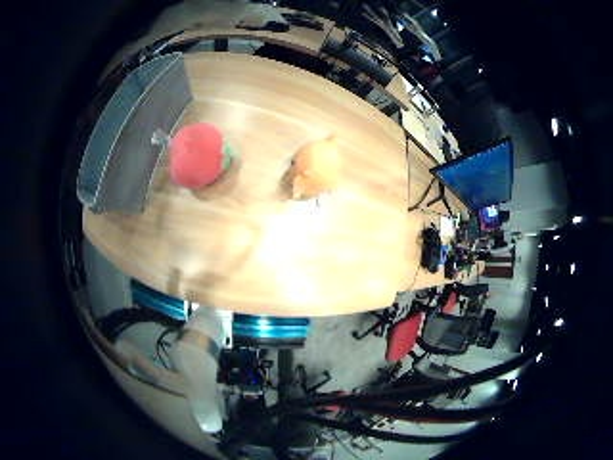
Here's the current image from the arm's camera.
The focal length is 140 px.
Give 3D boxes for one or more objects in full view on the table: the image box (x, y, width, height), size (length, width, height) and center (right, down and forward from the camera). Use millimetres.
- orange plush toy: [291, 136, 50, 63]; [98, 80, 119]; [2, -112, 271] mm

